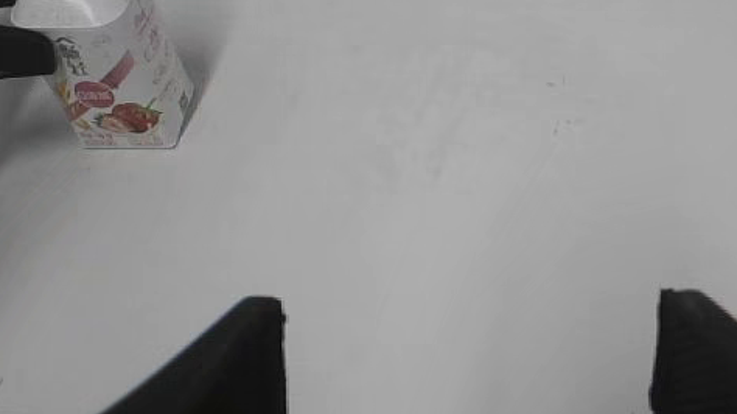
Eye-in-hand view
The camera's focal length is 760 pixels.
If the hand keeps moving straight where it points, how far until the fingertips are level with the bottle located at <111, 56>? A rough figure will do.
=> 0.29 metres
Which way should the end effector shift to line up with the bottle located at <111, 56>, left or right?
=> left
